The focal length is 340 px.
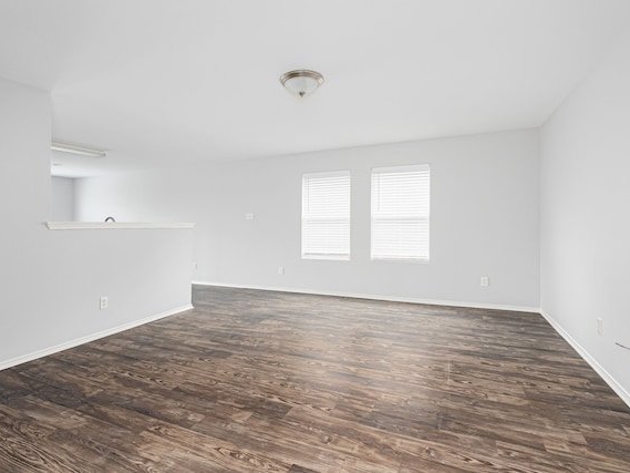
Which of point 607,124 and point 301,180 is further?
point 301,180

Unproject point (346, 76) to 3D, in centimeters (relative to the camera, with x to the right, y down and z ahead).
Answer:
(26, -139, 294)

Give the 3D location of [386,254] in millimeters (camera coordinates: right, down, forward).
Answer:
(1137, 282, 5416)

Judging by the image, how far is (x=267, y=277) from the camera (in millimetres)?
6257

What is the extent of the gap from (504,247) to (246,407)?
412cm

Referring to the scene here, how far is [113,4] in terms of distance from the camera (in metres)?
1.94

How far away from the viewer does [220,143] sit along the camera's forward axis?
17.1 ft

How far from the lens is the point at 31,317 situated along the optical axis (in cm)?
281

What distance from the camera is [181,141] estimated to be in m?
5.11

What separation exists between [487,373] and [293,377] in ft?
4.87

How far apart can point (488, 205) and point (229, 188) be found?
178 inches

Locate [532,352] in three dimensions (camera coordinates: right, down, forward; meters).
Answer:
(1.95, 1.05, 3.11)

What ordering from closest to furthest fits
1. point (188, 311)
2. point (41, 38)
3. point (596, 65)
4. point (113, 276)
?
point (41, 38) → point (596, 65) → point (113, 276) → point (188, 311)

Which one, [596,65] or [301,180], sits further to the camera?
[301,180]

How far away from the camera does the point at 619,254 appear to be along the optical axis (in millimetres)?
2361

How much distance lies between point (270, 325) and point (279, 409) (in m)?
1.91

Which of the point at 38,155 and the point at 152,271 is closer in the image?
the point at 38,155

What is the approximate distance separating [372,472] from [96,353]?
2640 millimetres

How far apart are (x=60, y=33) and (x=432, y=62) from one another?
2693 mm

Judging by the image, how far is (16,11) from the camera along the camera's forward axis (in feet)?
6.47

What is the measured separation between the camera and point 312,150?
570 cm

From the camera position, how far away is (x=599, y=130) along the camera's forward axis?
2.69 meters

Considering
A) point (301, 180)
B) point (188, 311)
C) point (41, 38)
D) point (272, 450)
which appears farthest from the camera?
point (301, 180)
